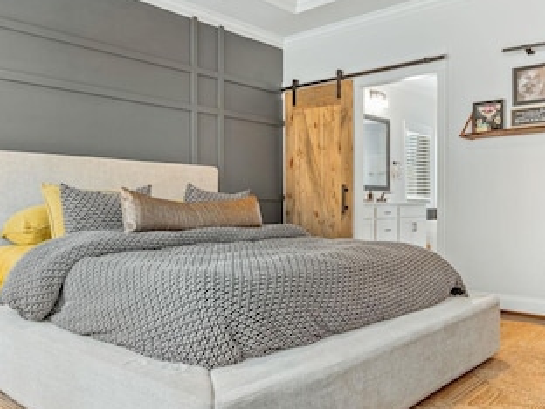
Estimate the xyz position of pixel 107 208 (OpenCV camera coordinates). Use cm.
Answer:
(-98, 3, 287)

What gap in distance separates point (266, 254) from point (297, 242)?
0.79 meters

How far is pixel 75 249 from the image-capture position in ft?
6.73

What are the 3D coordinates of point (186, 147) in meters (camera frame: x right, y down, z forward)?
(-0.79, -0.51, 4.48)

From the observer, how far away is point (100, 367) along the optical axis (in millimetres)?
1554

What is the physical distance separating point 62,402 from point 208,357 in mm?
633

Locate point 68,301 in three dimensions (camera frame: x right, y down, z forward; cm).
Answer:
(-83, 39, 194)

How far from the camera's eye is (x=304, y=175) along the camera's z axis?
534 cm

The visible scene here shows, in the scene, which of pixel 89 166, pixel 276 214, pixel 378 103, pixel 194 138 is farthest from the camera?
pixel 378 103

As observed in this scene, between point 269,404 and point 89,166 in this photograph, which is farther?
point 89,166

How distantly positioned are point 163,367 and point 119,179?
2408 millimetres

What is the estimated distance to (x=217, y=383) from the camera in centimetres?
139

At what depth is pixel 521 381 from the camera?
2.64m

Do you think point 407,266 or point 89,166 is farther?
point 89,166

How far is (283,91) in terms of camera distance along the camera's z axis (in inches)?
217

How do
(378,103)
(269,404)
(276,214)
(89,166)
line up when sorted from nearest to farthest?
(269,404), (89,166), (276,214), (378,103)

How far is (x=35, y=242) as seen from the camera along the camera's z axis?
2766mm

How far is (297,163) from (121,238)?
334cm

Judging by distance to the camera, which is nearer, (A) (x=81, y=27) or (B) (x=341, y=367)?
(B) (x=341, y=367)

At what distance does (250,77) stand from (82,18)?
6.41 feet

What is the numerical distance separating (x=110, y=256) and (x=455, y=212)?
3.31 m

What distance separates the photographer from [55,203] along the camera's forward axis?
2.84m

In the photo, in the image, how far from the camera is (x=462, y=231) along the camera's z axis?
4.53 metres
